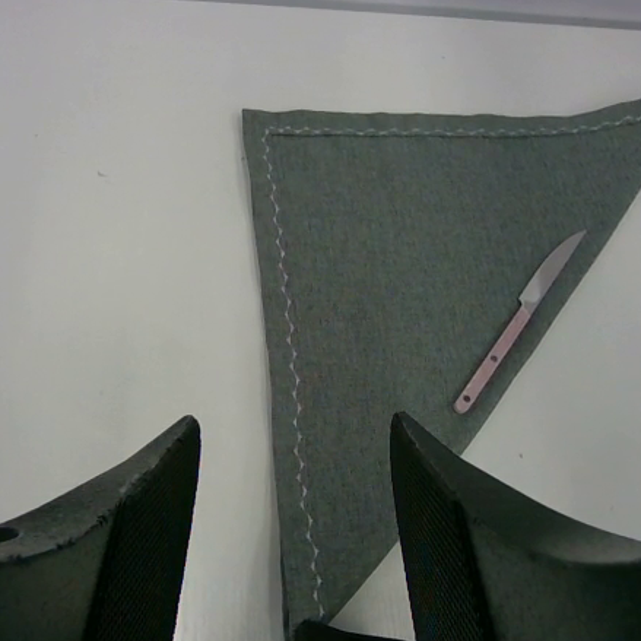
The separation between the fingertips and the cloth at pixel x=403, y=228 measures 16 in.
